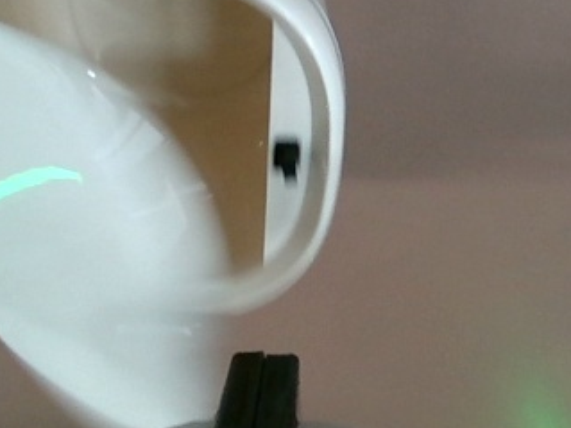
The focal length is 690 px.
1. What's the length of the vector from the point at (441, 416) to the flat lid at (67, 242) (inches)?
Approximately 14 in
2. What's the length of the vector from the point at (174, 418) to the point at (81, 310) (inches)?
Approximately 2 in
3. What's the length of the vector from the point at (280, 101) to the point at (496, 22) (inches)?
Approximately 7 in
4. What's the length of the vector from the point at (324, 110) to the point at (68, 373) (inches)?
Approximately 5 in
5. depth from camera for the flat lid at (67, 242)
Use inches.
Approximately 9 in
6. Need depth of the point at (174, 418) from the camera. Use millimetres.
Approximately 257 mm
